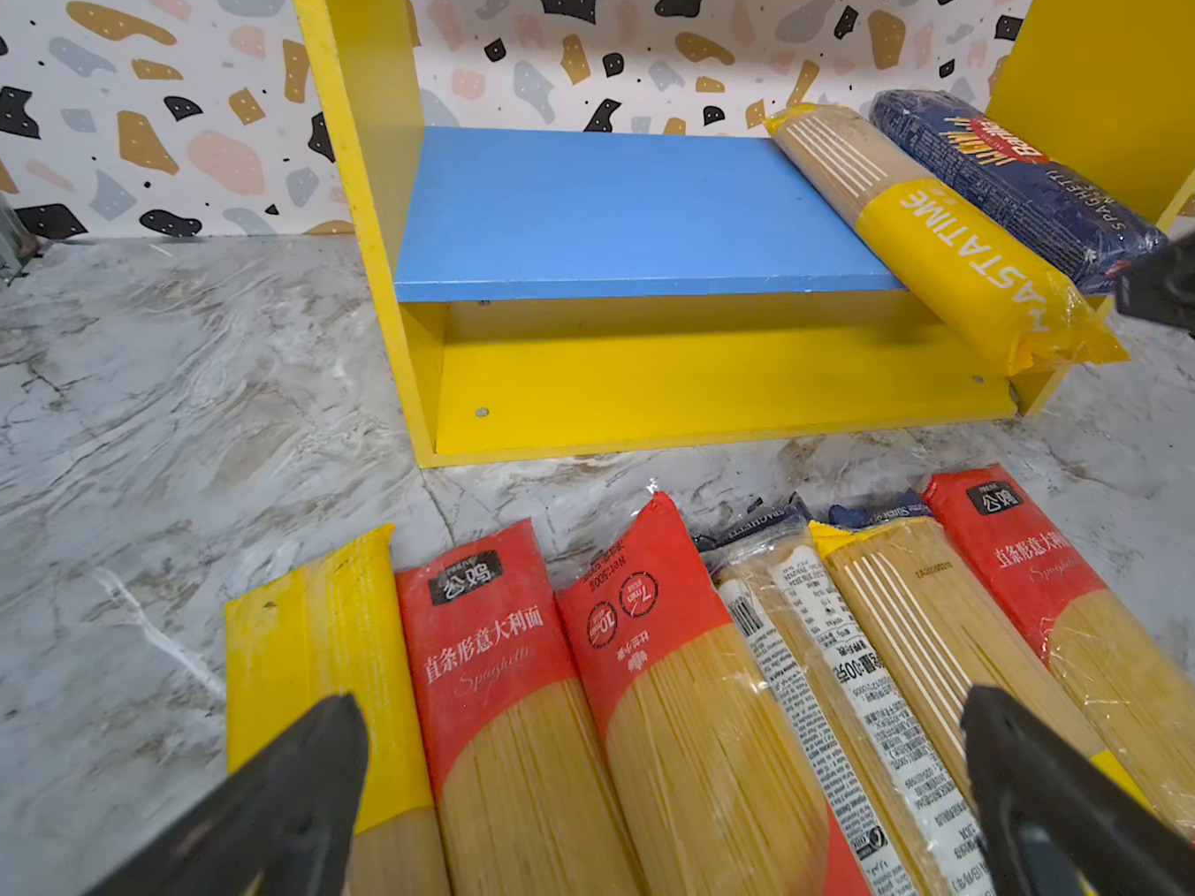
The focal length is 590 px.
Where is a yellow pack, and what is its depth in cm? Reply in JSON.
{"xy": [976, 275], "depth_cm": 33.6}
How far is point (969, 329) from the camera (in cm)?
33.4
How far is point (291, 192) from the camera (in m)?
0.593
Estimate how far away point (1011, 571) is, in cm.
37.9
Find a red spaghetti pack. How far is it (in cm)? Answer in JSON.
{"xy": [728, 816], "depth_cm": 23.2}
